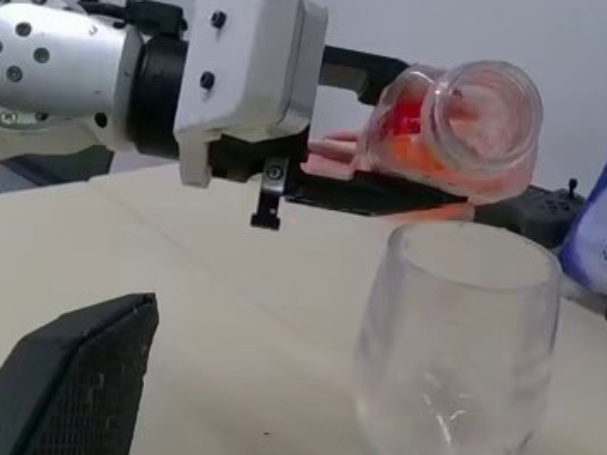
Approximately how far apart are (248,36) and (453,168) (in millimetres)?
84

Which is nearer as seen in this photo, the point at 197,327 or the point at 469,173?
the point at 469,173

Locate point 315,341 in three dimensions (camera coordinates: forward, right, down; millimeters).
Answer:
(486, 9, 83)

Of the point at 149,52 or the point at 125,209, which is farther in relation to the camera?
the point at 125,209

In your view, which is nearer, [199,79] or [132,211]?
[199,79]

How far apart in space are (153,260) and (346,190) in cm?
36.1

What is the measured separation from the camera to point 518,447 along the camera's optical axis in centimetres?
23.0

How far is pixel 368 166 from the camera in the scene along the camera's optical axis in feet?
0.865

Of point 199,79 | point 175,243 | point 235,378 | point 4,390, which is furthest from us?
point 175,243

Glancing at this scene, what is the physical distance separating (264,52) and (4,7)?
0.109 m

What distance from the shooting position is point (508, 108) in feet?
0.740

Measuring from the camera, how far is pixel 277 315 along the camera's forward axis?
0.515 meters

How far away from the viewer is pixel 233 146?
0.252 m

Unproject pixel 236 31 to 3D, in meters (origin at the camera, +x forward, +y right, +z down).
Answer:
(0.201, -0.020, -0.058)

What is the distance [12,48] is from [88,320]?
187mm

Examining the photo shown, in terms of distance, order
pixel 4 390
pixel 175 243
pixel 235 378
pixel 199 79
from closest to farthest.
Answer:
pixel 4 390 → pixel 199 79 → pixel 235 378 → pixel 175 243

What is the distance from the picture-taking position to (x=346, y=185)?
0.263 m

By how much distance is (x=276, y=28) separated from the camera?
196mm

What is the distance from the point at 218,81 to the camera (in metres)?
0.204

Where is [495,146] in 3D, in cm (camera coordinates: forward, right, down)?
(22.7, 6.5, -2.7)

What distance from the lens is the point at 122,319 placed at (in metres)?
0.088

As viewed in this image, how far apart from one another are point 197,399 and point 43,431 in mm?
356

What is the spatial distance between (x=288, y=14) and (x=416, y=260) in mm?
95
